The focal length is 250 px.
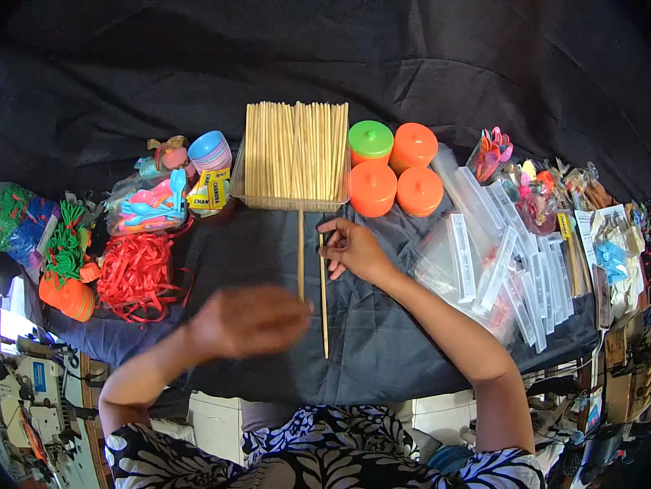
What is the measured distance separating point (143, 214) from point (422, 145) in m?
0.518

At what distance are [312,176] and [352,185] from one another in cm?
6.8

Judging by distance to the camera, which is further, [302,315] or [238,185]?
[238,185]

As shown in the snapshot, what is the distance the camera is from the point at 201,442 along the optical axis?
79.3cm

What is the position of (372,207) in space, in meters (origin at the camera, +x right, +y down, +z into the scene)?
(0.078, -0.061, 0.406)

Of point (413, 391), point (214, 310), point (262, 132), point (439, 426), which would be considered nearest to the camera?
point (214, 310)

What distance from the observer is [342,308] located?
1.204 ft

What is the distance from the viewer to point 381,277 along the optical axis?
0.328 metres

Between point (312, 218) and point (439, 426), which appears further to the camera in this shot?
point (439, 426)

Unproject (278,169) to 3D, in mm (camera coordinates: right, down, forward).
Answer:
(-79, -127, 406)

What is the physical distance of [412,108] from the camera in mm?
432

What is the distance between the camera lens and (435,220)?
1.404 ft

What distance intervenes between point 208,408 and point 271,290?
1021 millimetres

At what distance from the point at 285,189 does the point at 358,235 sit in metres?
0.148

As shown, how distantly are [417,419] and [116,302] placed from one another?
1.190 m

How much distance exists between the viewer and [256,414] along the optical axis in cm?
40.9

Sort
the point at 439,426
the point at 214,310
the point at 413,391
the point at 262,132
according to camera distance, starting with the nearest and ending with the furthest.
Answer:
the point at 214,310
the point at 413,391
the point at 262,132
the point at 439,426

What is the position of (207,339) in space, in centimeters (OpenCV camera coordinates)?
(-11.7, 9.4, 21.7)

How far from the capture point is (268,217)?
42.4 centimetres

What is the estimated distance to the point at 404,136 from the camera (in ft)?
1.332

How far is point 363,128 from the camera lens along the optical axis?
0.398m

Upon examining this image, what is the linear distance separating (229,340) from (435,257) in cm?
33.6

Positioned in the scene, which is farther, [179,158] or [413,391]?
[179,158]
